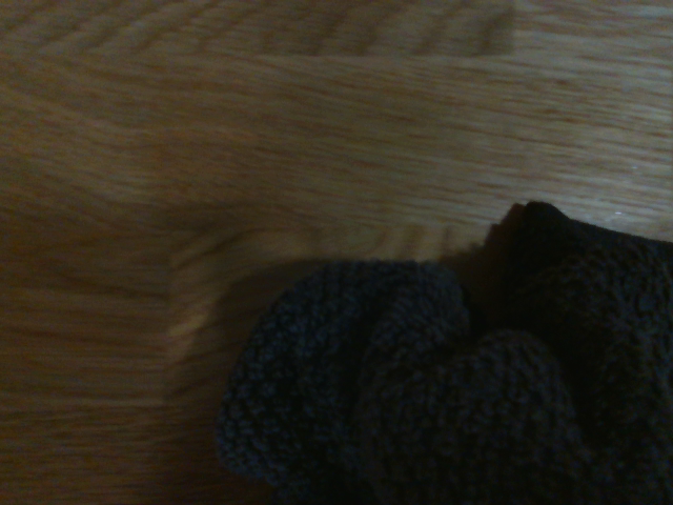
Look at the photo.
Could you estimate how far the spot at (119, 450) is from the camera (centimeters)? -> 18.8 cm
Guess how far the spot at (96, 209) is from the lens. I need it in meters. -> 0.191 m
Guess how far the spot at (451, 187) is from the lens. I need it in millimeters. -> 197 mm
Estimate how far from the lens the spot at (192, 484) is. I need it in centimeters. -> 18.9 cm
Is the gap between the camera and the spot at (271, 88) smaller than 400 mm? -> Yes
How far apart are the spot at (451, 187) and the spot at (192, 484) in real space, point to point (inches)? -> 4.6 in
